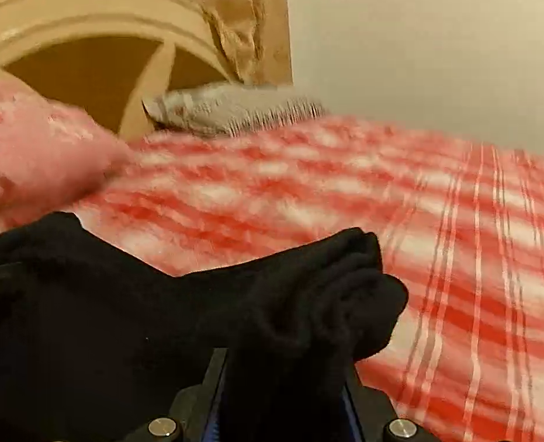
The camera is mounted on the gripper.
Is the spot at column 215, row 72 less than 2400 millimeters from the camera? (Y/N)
Y.
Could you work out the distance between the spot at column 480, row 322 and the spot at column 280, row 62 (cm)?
I get 150 centimeters.
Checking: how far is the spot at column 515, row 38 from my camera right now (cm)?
Its depth is about 131 centimeters.
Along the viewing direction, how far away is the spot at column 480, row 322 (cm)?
Its depth is about 28 centimeters.
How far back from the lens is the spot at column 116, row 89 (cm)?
It's about 93 centimeters away.
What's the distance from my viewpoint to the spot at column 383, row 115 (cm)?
Depth: 170 centimeters.
